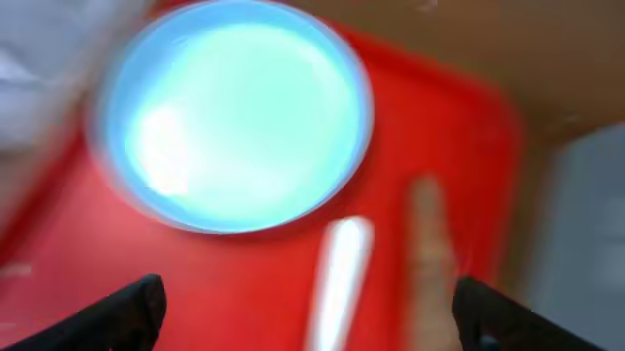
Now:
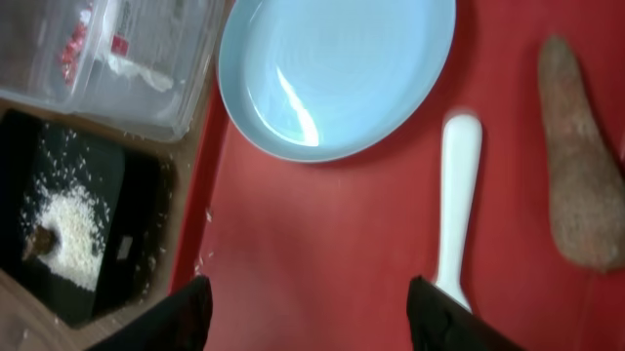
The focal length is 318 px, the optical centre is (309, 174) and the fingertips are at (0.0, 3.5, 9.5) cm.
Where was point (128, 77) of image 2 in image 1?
out of view
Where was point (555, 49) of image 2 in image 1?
[425, 188]
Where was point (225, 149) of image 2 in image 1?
[70, 189]
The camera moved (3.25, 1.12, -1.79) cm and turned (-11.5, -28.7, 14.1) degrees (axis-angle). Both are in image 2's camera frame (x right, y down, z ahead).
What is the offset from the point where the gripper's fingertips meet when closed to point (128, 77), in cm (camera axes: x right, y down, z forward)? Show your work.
Same point in image 1: out of view, so can't triangulate
Estimated depth ≈ 25.1 cm
Right of the camera ≈ -14.4 cm
Down from the camera ≈ -7.8 cm
Offset = (right, down, depth) − fingertips = (-14.4, -7.8, 25.1) − (0.0, 3.5, 9.5) = (-14.4, -11.3, 15.6) cm
Between the fingers? no
